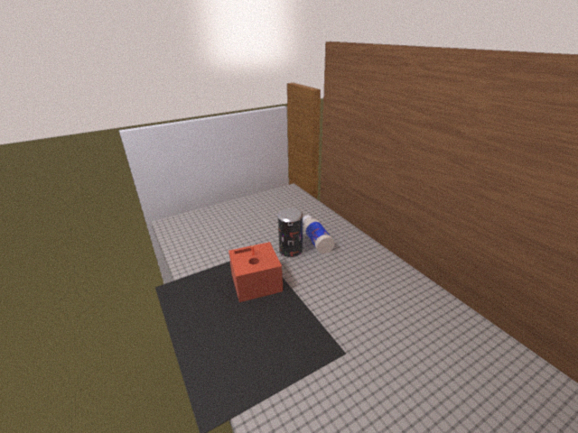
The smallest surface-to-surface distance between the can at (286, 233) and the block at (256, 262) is 5.0 centimeters.
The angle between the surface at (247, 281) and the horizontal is 90°.
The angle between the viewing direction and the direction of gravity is 59°.
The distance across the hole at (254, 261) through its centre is 2.5 centimeters.
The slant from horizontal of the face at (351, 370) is 0°.
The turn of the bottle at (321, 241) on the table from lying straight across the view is 72°.
